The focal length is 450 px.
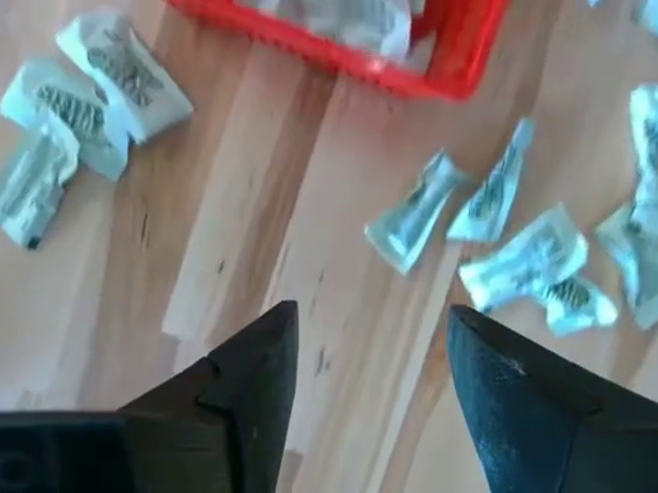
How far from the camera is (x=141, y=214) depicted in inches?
8.60

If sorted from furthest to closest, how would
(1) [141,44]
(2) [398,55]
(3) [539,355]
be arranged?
1. (1) [141,44]
2. (2) [398,55]
3. (3) [539,355]

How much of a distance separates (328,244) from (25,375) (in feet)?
0.536

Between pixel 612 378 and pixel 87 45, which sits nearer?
pixel 87 45

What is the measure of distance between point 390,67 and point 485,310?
12.7 centimetres

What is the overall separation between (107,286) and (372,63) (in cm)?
16.2

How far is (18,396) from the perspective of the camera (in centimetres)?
22.1

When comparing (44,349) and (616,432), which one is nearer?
(616,432)

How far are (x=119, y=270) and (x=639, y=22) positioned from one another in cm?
29.1

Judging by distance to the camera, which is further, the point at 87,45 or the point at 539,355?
the point at 87,45

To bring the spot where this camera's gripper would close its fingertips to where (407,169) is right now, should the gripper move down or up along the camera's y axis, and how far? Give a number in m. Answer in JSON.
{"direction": "up", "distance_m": 0.059}

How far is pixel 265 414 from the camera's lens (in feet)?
0.239

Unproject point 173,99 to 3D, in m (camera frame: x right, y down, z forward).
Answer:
(-0.073, -0.070, 0.211)

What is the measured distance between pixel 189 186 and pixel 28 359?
0.117 metres

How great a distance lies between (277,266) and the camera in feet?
0.730

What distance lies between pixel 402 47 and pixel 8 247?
20.7cm

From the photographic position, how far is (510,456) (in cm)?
7.6

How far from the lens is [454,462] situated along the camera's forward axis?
23.2 centimetres

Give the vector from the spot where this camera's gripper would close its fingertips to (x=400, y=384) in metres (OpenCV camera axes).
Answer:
(0.025, 0.051, 0.119)

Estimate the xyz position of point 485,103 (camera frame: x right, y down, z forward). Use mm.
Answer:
(79, -72, 222)

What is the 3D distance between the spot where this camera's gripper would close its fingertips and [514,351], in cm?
3.7

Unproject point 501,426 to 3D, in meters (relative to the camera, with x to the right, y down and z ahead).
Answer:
(0.031, 0.032, 0.079)

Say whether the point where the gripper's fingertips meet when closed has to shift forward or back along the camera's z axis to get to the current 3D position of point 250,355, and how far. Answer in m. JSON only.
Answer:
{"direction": "back", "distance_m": 0.032}

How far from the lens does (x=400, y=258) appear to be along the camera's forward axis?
221 millimetres

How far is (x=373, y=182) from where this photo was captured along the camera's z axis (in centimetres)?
22.2

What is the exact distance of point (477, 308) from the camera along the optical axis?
0.223 m

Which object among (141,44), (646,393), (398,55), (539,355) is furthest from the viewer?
(646,393)
